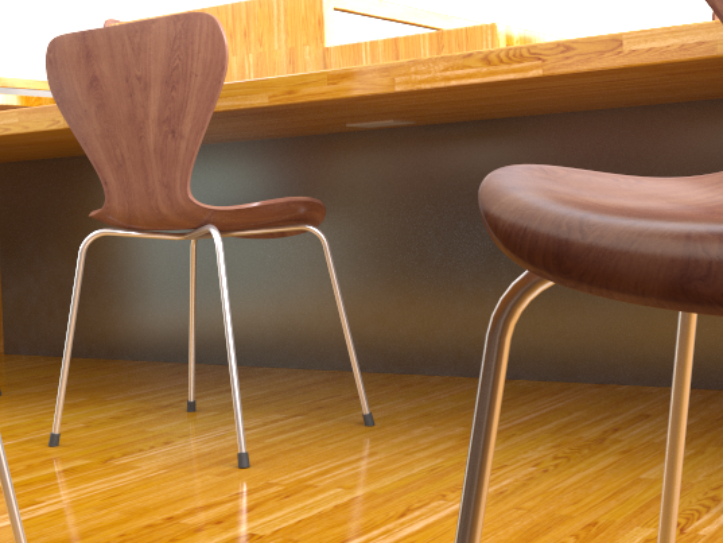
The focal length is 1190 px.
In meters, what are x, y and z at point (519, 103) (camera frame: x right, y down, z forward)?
(0.28, -0.31, 2.18)

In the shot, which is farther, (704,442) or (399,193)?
(399,193)

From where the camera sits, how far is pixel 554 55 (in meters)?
1.71

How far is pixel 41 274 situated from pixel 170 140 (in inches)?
63.3

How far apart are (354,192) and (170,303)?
0.64 m

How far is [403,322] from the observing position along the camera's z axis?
8.91ft

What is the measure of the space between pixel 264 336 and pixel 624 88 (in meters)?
1.25

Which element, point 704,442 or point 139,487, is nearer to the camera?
point 139,487

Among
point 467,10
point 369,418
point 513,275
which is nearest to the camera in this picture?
point 369,418

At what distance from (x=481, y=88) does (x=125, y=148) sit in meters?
0.58

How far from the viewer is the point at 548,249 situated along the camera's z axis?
542 millimetres

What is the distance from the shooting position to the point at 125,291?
10.4 feet

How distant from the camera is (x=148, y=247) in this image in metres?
3.11

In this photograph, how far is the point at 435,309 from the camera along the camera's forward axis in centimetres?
267

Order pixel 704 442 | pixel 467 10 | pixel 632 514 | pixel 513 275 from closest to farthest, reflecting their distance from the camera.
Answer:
pixel 632 514, pixel 704 442, pixel 513 275, pixel 467 10

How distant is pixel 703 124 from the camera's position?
7.64 feet

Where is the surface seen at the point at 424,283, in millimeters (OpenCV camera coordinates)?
(140, 26, 2678)

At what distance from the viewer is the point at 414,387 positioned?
253 cm

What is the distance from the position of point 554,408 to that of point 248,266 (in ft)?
3.27

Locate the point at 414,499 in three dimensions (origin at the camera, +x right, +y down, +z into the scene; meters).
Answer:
(0.07, 0.30, 1.58)

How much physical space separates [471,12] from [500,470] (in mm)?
6131

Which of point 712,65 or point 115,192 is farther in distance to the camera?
point 115,192

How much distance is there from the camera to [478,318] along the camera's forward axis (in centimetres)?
261
